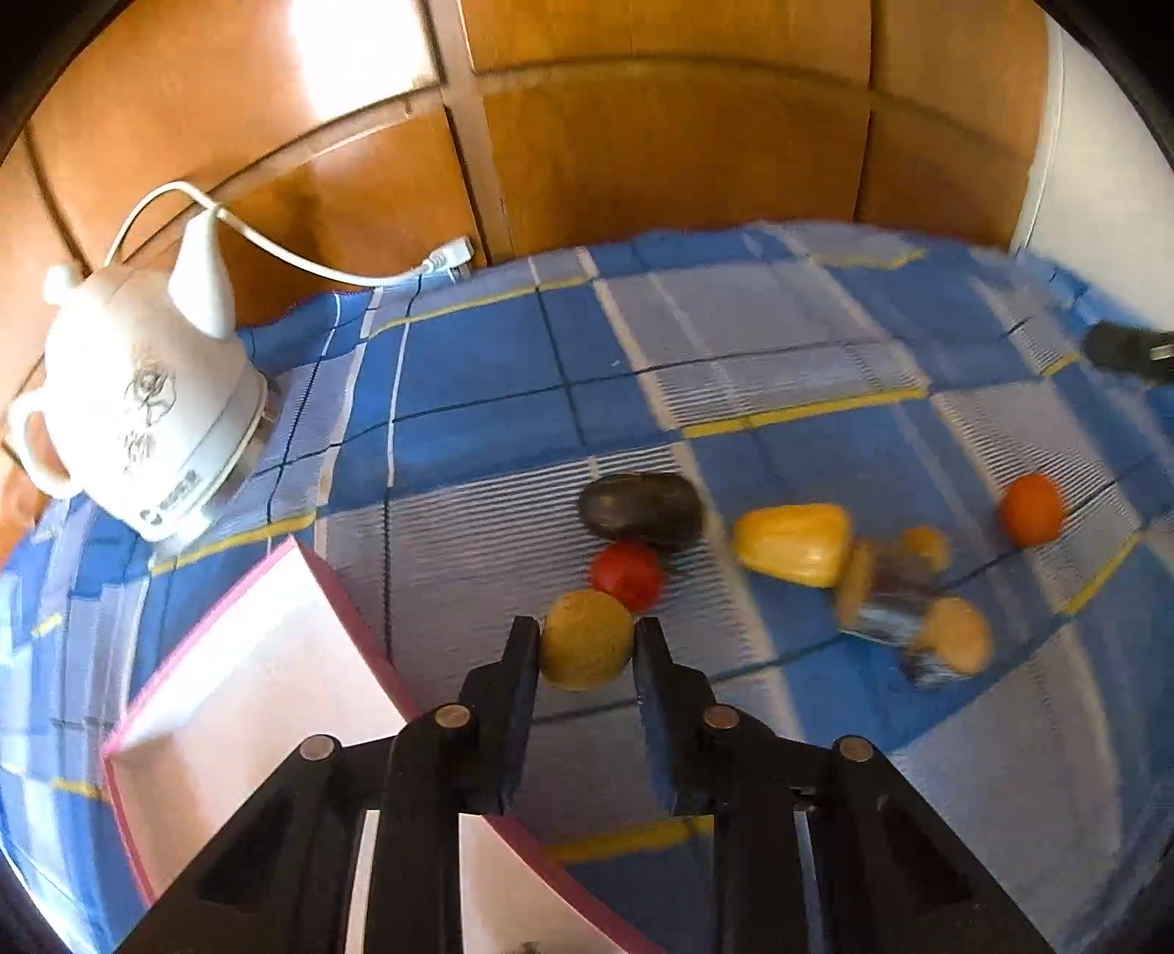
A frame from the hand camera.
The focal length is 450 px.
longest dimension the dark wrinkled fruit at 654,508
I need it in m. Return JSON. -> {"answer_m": 0.042}
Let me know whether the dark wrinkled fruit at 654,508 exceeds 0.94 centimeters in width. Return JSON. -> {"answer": true}
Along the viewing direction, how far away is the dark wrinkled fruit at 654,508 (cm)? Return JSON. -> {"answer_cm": 14.6}
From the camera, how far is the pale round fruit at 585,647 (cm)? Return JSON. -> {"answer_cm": 10.1}
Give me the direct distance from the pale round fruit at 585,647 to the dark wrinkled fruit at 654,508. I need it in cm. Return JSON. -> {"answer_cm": 6.0}
